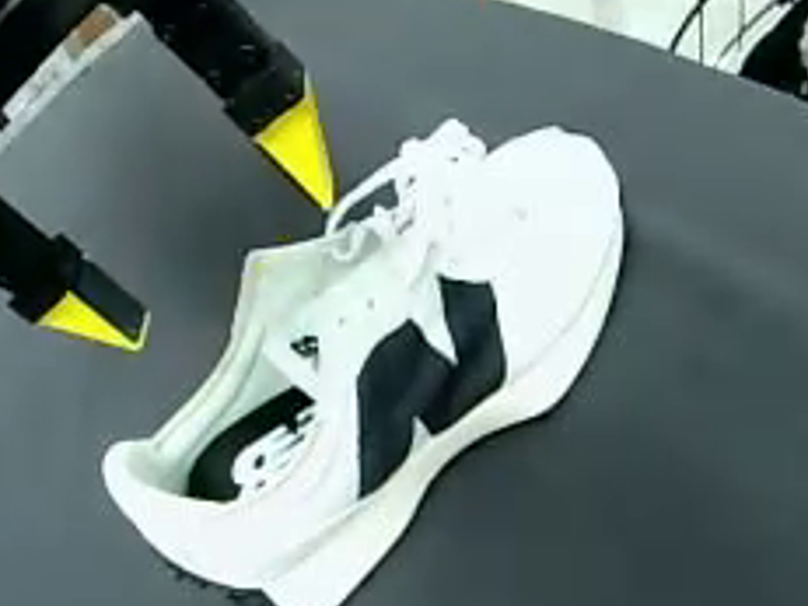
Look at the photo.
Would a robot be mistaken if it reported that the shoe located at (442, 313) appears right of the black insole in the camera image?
no
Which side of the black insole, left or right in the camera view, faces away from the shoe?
left
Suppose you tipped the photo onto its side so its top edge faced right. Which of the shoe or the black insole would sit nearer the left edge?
the black insole
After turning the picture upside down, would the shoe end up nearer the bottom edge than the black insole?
yes
